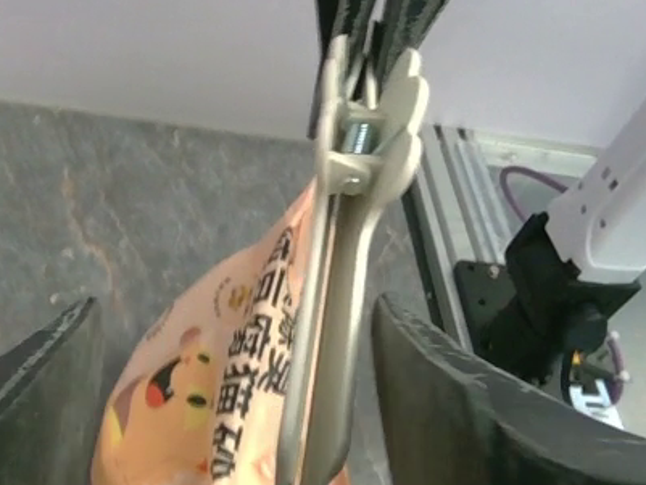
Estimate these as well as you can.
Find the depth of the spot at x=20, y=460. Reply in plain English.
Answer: Maybe 3.6 inches.
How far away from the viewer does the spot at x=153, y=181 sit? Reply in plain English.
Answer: I'd estimate 25.6 inches.
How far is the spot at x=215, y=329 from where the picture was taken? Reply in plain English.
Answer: That's 16.8 inches.
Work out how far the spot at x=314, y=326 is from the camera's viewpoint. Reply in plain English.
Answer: Approximately 5.7 inches.
